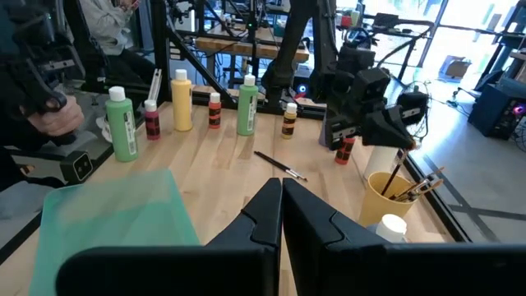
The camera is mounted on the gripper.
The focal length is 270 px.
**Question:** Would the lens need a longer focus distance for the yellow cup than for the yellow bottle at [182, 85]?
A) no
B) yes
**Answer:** A)

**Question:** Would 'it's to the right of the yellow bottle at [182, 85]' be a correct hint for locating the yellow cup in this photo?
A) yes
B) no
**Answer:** A)

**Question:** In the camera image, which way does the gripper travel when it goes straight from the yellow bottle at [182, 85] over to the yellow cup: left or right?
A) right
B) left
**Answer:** A)

